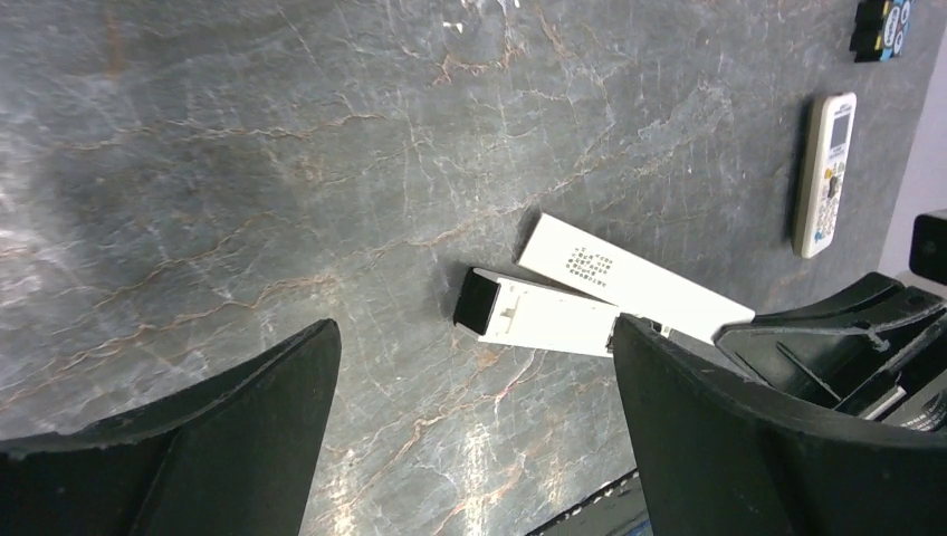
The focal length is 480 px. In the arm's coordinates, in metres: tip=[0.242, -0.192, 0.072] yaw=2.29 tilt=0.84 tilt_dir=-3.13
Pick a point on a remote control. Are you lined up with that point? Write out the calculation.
Remote control: pixel (833, 108)
Spot straight below the gripper: (383, 279)
Gap right in the image ≈ 0.361 m
Gap up in the image ≈ 0.075 m
Image right, in the arm's axes = (cos(yaw), sin(yaw)) = (cos(2.29), sin(2.29)) = (-0.659, 0.752)
Image up, in the arm's axes = (-sin(yaw), cos(yaw)) = (-0.752, -0.659)
Move = gap right * image right + gap up * image up = 0.361 * (-0.659, 0.752) + 0.075 * (-0.752, -0.659) = (-0.294, 0.222) m
Goal = tip + move = (0.242, -0.192) + (-0.294, 0.222) = (-0.052, 0.030) m
Distance to move = sqrt((-0.294)^2 + 0.222^2) = 0.368 m
Lined up (within 0.02 m)? 0.368 >= 0.02, so no
